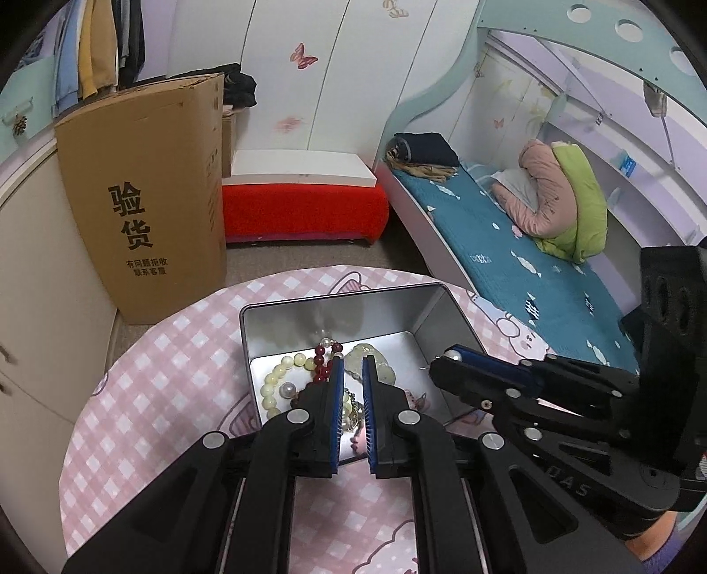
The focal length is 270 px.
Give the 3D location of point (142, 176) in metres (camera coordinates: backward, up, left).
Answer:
(-0.472, 0.294, 0.524)

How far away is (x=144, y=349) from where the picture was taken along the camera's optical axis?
17.2cm

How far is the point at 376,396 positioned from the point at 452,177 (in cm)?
154.7

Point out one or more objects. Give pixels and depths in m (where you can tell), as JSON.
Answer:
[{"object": "teal sheet", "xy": [508, 247], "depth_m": 1.027}, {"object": "red bench", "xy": [305, 207], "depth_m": 1.132}, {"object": "dark red bead bracelet", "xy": [325, 360]}, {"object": "silver metal tin", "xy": [446, 309], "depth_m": 0.196}, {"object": "pale yellow bead bracelet", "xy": [276, 375]}, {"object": "pale green stone pendant", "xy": [384, 373]}]

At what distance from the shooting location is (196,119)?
1.440 feet

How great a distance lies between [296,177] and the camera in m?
1.06

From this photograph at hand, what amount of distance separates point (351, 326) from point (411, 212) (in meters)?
1.05

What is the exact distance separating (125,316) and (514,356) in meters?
1.22

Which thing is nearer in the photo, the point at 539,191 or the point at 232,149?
the point at 232,149

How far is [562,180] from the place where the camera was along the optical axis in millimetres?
981

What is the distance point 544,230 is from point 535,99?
103.8cm

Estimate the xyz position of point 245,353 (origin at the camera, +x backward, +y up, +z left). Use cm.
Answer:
(-13.5, -3.0, 5.8)

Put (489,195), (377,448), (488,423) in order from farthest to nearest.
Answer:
(489,195)
(488,423)
(377,448)

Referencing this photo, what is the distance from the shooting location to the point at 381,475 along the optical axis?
67 mm

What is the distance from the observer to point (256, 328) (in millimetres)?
162

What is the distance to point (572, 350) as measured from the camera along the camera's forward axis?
0.72m

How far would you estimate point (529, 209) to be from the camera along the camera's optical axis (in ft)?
3.78

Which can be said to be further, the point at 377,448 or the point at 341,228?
the point at 341,228
